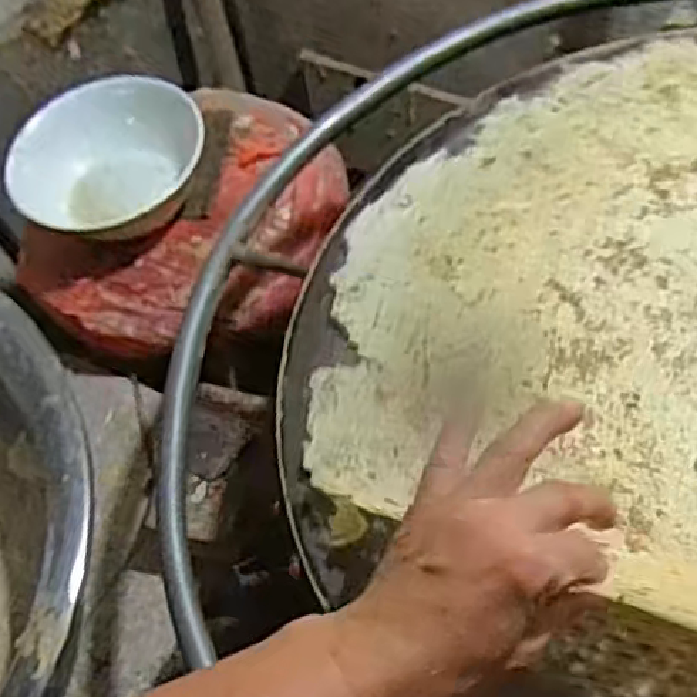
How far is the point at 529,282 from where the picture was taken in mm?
579

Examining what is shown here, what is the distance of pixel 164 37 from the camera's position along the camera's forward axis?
49.33 inches

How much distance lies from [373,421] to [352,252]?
0.141 metres

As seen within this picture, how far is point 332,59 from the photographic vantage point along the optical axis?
1.256 meters

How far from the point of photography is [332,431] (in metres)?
0.536

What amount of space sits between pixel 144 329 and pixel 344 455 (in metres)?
0.365

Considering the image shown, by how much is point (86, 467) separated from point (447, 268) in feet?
0.925

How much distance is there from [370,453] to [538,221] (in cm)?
21.4

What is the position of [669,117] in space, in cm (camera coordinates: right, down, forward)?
(24.1, -16.3, 65.3)

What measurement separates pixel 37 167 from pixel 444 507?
675mm

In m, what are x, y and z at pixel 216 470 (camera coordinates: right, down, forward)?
(-0.109, 0.111, 0.735)

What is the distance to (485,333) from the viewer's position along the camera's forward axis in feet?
1.834

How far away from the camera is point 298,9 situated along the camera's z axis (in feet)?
4.021

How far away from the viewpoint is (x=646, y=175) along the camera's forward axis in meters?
0.618

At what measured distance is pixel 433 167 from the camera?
26.18 inches

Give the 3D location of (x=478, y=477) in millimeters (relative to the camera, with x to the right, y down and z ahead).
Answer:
(55, 54, 340)

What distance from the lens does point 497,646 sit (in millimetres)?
295
